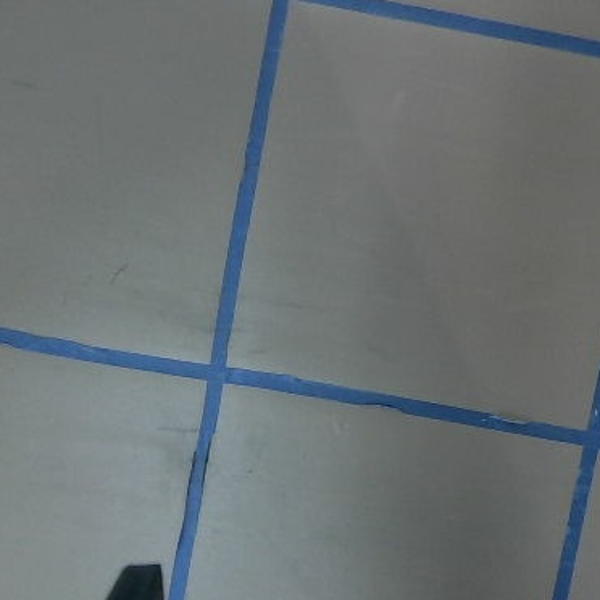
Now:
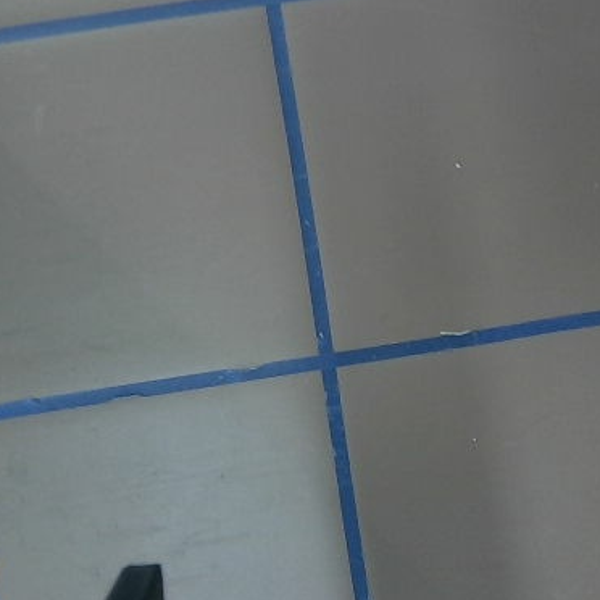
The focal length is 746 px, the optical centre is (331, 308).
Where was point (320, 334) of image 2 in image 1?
[595, 411]
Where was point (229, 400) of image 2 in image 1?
[484, 445]
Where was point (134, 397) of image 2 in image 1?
[393, 410]
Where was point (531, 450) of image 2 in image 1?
out of view
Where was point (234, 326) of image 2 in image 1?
[514, 374]
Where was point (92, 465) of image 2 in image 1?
[329, 462]
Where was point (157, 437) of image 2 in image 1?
[401, 456]
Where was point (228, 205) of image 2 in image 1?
[551, 254]
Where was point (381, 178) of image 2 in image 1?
out of view
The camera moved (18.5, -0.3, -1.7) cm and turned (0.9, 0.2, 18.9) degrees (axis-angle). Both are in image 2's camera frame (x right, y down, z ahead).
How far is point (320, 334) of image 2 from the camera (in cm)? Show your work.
Same point in image 1: (595, 411)
Lens distortion: small
Corrected for the turn = (595, 411) rotated by (-0.9, -0.2, -18.9) degrees = (614, 332)
Disparity in x = 614 - 320 = 294 px
Pixels from centre = 614 - 331 = 283 px
Depth = (focal length × move right - pixels from centre × move ahead) / disparity = (746 × 18.5 - 283 × (-1.7)) / 294 = (13801 - (-481.1)) / 294 = 14282.1 / 294 = 48.6 cm
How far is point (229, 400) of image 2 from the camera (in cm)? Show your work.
Same point in image 1: (484, 445)
Lens distortion: small
Corrected for the turn = (484, 445) rotated by (-0.9, -0.2, -18.9) degrees = (520, 400)
Disparity in x = 520 - 229 = 291 px
Pixels from centre = 520 - 331 = 189 px
Depth = (focal length × move right - pixels from centre × move ahead) / disparity = (746 × 18.5 - 189 × (-1.7)) / 291 = (13801 - (-321.3)) / 291 = 14122.3 / 291 = 48.5 cm
